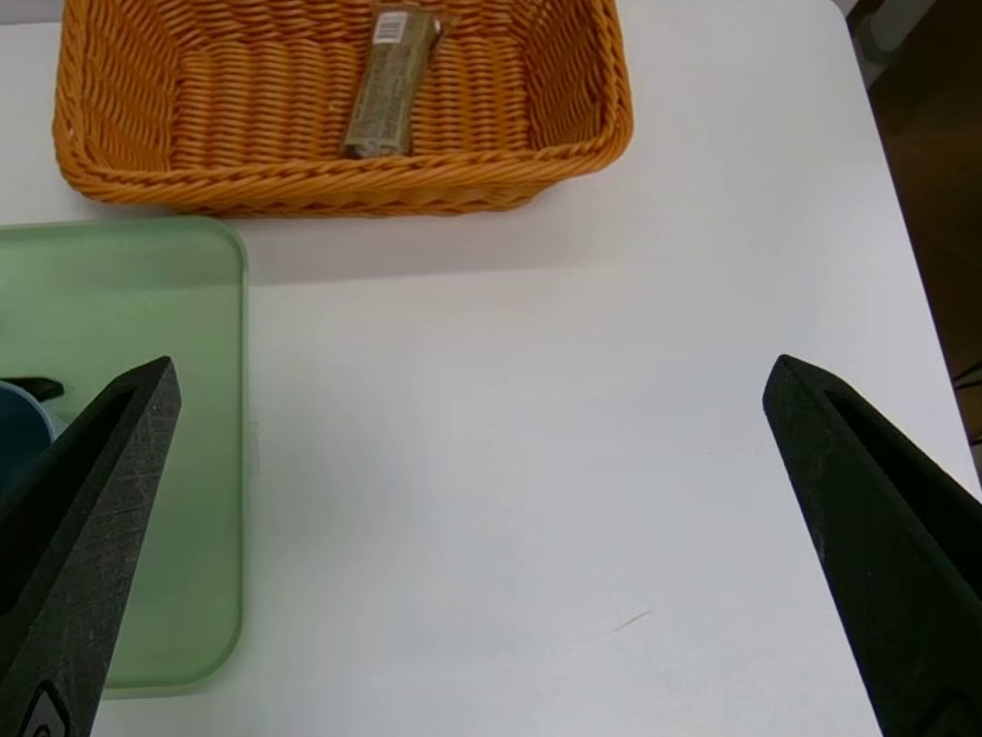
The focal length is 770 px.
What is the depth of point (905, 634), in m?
0.083
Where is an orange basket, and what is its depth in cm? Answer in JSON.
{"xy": [210, 68], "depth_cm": 49.8}
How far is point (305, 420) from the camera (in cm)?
43.6
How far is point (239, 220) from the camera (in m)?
0.477
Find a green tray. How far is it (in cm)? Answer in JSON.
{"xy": [115, 293], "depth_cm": 45.7}
